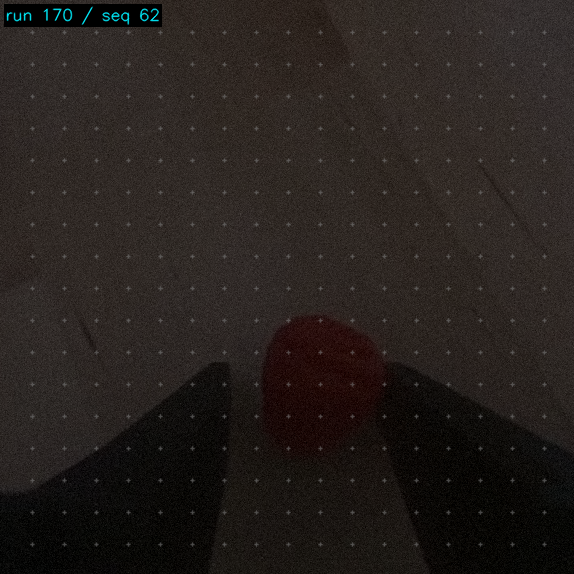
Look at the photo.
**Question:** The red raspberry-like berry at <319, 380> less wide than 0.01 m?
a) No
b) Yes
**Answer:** a) No

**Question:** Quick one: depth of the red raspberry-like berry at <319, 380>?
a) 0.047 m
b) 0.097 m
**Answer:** b) 0.097 m

